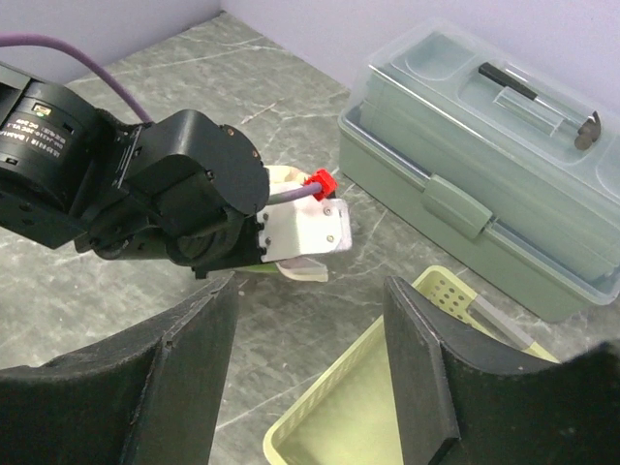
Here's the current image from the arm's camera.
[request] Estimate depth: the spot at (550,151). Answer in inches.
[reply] 18.6
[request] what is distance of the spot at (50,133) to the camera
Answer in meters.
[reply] 0.226
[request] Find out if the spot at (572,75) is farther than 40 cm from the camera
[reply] Yes.
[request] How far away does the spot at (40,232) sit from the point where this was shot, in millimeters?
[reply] 248
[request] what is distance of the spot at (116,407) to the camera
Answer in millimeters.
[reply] 66
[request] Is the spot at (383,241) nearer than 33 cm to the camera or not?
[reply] No.
